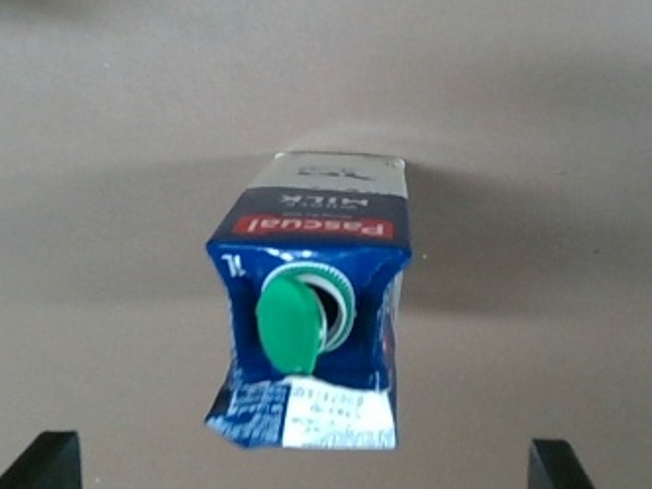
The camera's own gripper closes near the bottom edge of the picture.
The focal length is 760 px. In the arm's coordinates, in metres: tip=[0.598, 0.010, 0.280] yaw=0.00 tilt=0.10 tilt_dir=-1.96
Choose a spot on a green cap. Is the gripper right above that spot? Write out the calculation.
Green cap: at (289, 311)
Where the gripper would land: (333, 328)
Error right in the image: about -0.013 m
Error up in the image: about 0.010 m
Image right, in the arm's axes = (cos(yaw), sin(yaw)) = (cos(0.00), sin(0.00)) = (1.000, 0.000)
Image up, in the arm's axes = (-sin(yaw), cos(yaw)) = (0.000, 1.000)
Move = error right * image right + error up * image up = -0.013 * (1.000, 0.000) + 0.010 * (0.000, 1.000) = (-0.013, 0.010) m
Target = tip + move = (0.598, 0.010) + (-0.013, 0.010) = (0.585, 0.020) m
Length of the move = sqrt((-0.013)^2 + 0.010^2) = 0.016 m
Lined up (within 0.02 m)? 0.016 < 0.02, so yes
